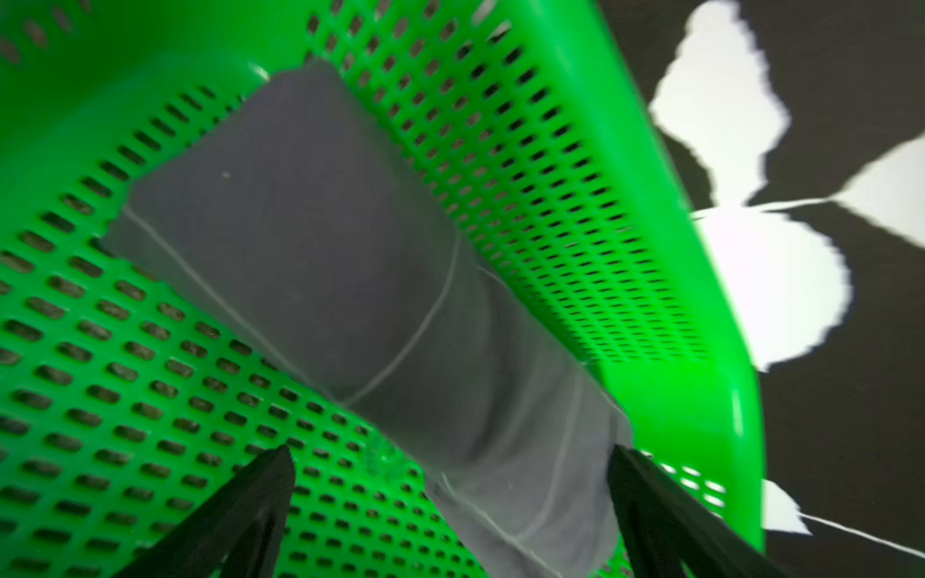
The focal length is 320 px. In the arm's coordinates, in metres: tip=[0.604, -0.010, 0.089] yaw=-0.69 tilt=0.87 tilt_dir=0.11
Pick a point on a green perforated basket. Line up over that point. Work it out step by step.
Green perforated basket: at (142, 404)
Spot straight below the gripper: (361, 416)
Gap right in the picture: about -0.072 m
Gap up in the picture: about 0.015 m
Picture right, in the arm's axes = (cos(yaw), sin(yaw)) = (cos(-0.69), sin(-0.69)) = (0.771, -0.637)
Picture up, in the arm's axes = (-sin(yaw), cos(yaw)) = (0.637, 0.771)
Move = gap right * picture right + gap up * picture up = -0.072 * (0.771, -0.637) + 0.015 * (0.637, 0.771) = (-0.046, 0.057) m
Goal = tip + move = (0.604, -0.010) + (-0.046, 0.057) = (0.558, 0.047) m
Length of the move = sqrt((-0.046)^2 + 0.057^2) = 0.073 m
Lined up to begin with (within 0.02 m)? 0.073 >= 0.02, so no
